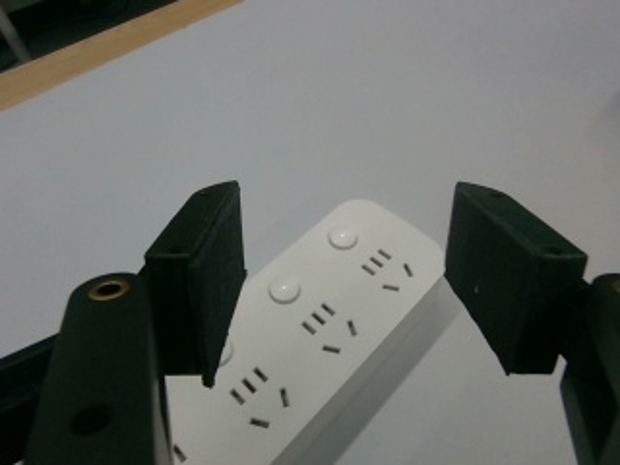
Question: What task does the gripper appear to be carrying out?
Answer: The gripper appears to be positioned to grasp or press something on a power strip.

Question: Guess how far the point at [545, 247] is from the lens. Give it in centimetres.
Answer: 7.7

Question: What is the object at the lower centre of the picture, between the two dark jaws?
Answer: A white power strip

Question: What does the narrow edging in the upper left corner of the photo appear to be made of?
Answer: It appears to be made of light-coloured wood.

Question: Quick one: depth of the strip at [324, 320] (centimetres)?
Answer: 19.2

